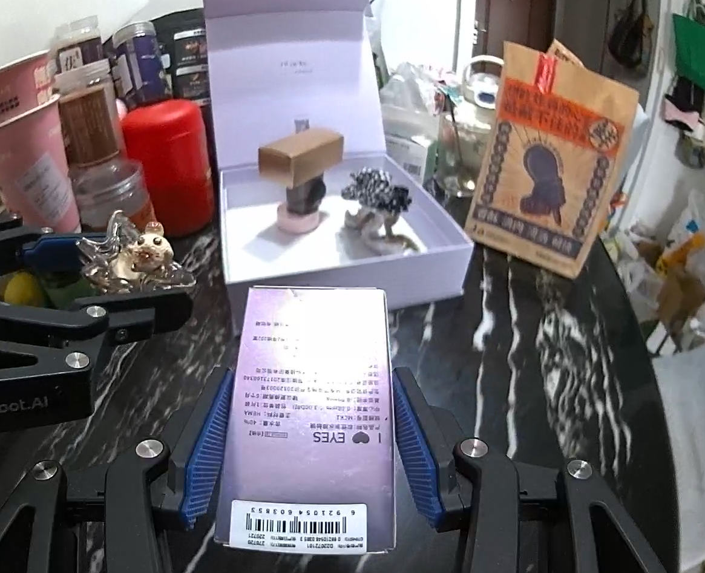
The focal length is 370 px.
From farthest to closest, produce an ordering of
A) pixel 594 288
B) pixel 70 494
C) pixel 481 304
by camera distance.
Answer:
1. pixel 594 288
2. pixel 481 304
3. pixel 70 494

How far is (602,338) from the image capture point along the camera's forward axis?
326 mm

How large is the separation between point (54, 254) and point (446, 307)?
31.8cm

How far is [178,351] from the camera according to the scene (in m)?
0.292

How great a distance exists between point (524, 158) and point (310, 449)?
368 millimetres

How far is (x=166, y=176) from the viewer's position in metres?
0.358

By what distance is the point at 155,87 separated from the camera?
1.168ft

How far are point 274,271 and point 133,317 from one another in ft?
0.843

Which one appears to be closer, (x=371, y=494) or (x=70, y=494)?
(x=70, y=494)

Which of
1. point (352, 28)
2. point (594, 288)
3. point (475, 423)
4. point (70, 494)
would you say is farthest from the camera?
point (352, 28)

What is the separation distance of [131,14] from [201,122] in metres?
0.274

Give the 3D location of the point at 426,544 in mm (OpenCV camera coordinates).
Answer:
(51, 161, 190)

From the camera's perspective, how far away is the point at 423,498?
0.078 metres

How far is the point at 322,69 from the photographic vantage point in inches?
17.04

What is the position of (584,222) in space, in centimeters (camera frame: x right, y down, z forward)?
(25.9, -6.8, 35.1)

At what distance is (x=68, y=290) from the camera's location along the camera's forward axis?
27.0 cm

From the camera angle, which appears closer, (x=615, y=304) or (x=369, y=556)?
(x=369, y=556)

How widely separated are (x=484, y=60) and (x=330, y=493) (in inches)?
24.77

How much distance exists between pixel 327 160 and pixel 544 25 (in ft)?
12.814

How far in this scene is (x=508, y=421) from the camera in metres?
0.259

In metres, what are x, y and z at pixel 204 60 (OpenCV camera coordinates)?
(-0.190, -0.302, 0.401)

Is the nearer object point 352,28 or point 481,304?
point 481,304

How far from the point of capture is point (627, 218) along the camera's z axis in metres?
1.675
